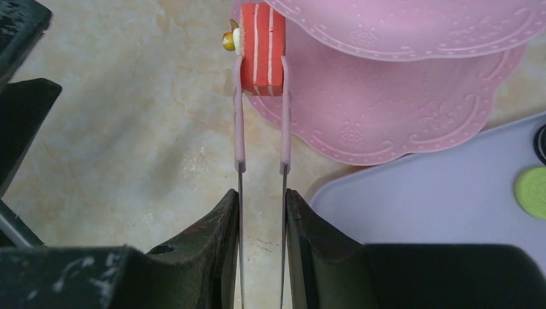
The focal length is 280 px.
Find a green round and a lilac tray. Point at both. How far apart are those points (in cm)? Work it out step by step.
Green round: pixel (529, 189), depth ≈ 22.8 cm
Lilac tray: pixel (433, 197), depth ≈ 24.0 cm
Difference in the image plane ≈ 7.4 cm
Depth difference = 24.0 - 22.8 = 1.2 cm
Total distance = √(difference in the image plane² + depth difference²) = √(7.4² + 1.2²) = 7.5 cm
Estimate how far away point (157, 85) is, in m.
0.287
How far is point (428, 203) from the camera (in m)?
0.240
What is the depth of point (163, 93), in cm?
28.5
